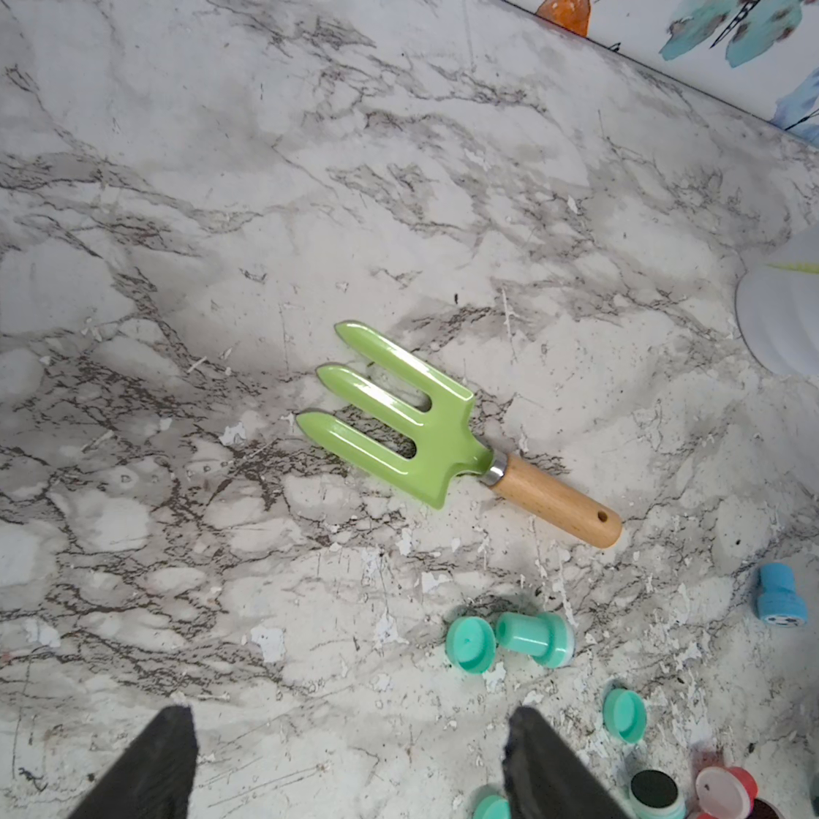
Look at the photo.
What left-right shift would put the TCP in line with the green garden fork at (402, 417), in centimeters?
3 cm right

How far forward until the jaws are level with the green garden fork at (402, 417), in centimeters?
18 cm

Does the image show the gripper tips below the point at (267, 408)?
yes

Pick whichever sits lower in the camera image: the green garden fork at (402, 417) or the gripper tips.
the gripper tips

